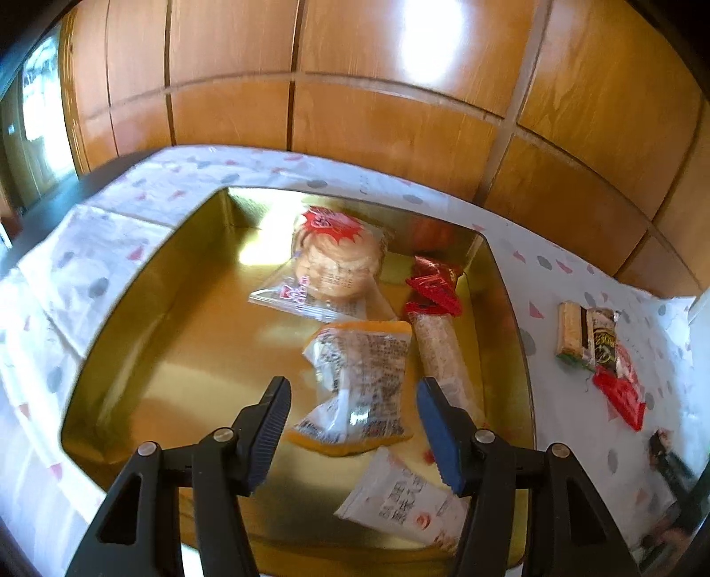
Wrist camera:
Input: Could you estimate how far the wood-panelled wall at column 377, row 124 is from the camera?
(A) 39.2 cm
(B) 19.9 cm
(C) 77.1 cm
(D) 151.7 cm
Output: A
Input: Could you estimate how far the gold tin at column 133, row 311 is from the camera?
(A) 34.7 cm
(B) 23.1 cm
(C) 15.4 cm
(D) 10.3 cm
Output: C
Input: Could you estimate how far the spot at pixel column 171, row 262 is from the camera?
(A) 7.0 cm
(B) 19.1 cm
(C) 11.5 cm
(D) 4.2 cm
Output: B
